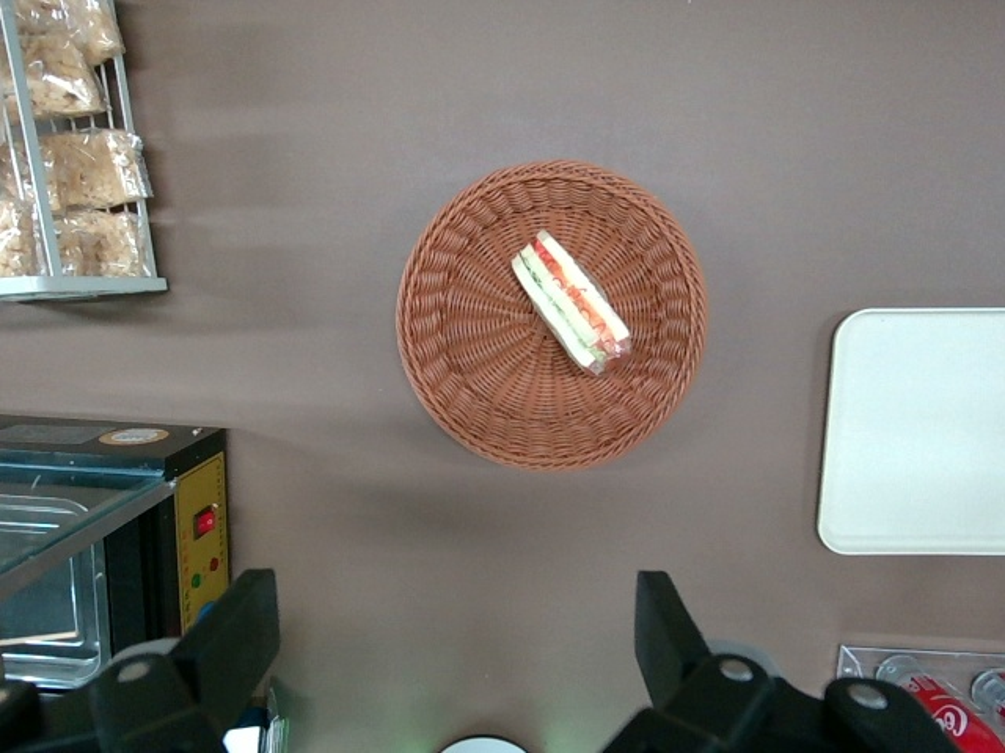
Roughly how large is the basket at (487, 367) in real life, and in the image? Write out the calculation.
True size: about 28.9 cm
Edges: (551, 162), (551, 468)
Size in the image = 468 - 162 = 306 px
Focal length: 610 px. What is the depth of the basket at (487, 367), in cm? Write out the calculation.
Distance from the camera = focal length * true size / size in the image = 610 * 28.9 / 306 = 57.6 cm
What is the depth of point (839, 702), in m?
0.09
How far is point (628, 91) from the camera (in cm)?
59.0
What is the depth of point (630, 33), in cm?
58.1
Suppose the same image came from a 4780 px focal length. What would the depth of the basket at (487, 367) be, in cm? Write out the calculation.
Distance from the camera = focal length * true size / size in the image = 4780 * 28.9 / 306 = 451.4 cm
